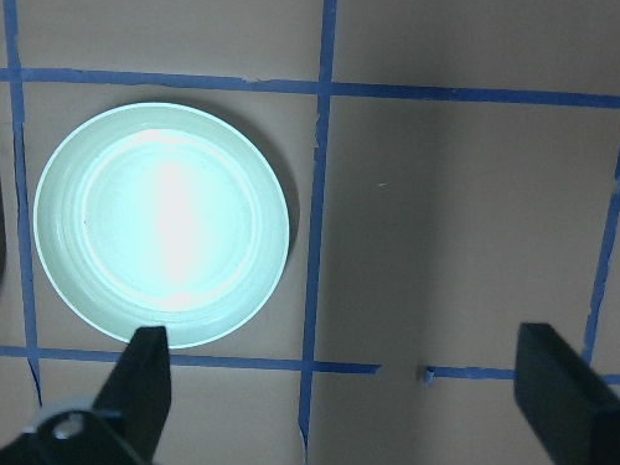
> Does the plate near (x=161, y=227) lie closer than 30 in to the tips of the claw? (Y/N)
Y
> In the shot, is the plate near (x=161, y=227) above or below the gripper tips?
above
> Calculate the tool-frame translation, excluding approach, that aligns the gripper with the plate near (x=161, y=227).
left: 5.1 in / down: 1.8 in
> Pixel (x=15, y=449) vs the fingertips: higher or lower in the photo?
lower
